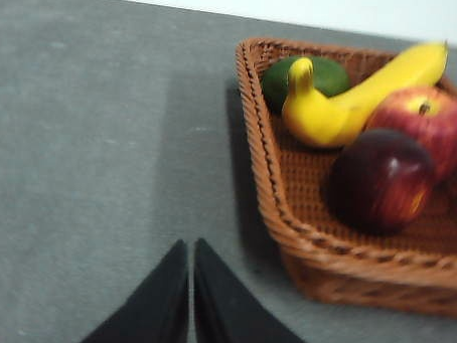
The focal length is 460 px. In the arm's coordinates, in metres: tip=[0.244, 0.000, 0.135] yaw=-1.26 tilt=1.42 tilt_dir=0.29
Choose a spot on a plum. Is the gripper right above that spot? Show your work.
Plum: pixel (381, 180)
Spot straight below the gripper: below the image
Gap right in the image ≈ 0.121 m
Gap up in the image ≈ 0.137 m
Image right, in the arm's axes = (cos(yaw), sin(yaw)) = (cos(-1.26), sin(-1.26)) = (0.306, -0.952)
Image up, in the arm's axes = (-sin(yaw), cos(yaw)) = (0.952, 0.306)
Move = gap right · image right + gap up · image up = 0.121 · (0.306, -0.952) + 0.137 · (0.952, 0.306) = (0.167, -0.073) m
New position = tip + move = (0.244, 0.000) + (0.167, -0.073) = (0.411, -0.073) m
Distance to move = √(0.167² + (-0.073)²) = 0.182 m
Lined up (within 0.02 m)? 0.182 ≥ 0.02, so no
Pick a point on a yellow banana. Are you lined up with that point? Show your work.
Yellow banana: pixel (355, 98)
Spot straight below the gripper: below the image
Gap right in the image ≈ 0.142 m
Gap up in the image ≈ 0.256 m
Image right, in the arm's axes = (cos(yaw), sin(yaw)) = (cos(-1.26), sin(-1.26)) = (0.306, -0.952)
Image up, in the arm's axes = (-sin(yaw), cos(yaw)) = (0.952, 0.306)
Move = gap right · image right + gap up · image up = 0.142 · (0.306, -0.952) + 0.256 · (0.952, 0.306) = (0.287, -0.057) m
New position = tip + move = (0.244, 0.000) + (0.287, -0.057) = (0.531, -0.057) m
Distance to move = √(0.287² + (-0.057)²) = 0.293 m
Lined up (within 0.02 m)? 0.293 ≥ 0.02, so no
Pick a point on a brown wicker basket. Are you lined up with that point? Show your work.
Brown wicker basket: pixel (365, 258)
Spot straight below the gripper: below the image
Gap right in the image ≈ 0.089 m
Gap up in the image ≈ 0.069 m
Image right, in the arm's axes = (cos(yaw), sin(yaw)) = (cos(-1.26), sin(-1.26)) = (0.306, -0.952)
Image up, in the arm's axes = (-sin(yaw), cos(yaw)) = (0.952, 0.306)
Move = gap right · image right + gap up · image up = 0.089 · (0.306, -0.952) + 0.069 · (0.952, 0.306) = (0.093, -0.064) m
New position = tip + move = (0.244, 0.000) + (0.093, -0.064) = (0.337, -0.064) m
Distance to move = √(0.093² + (-0.064)²) = 0.113 m
Lined up (within 0.02 m)? 0.113 ≥ 0.02, so no
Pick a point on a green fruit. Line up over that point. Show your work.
Green fruit: pixel (330, 76)
Spot straight below the gripper: below the image
Gap right in the image ≈ 0.128 m
Gap up in the image ≈ 0.287 m
Image right, in the arm's axes = (cos(yaw), sin(yaw)) = (cos(-1.26), sin(-1.26)) = (0.306, -0.952)
Image up, in the arm's axes = (-sin(yaw), cos(yaw)) = (0.952, 0.306)
Move = gap right · image right + gap up · image up = 0.128 · (0.306, -0.952) + 0.287 · (0.952, 0.306) = (0.312, -0.034) m
New position = tip + move = (0.244, 0.000) + (0.312, -0.034) = (0.556, -0.034) m
Distance to move = √(0.312² + (-0.034)²) = 0.314 m
Lined up before the move (within 0.02 m)? 0.314 ≥ 0.02, so no
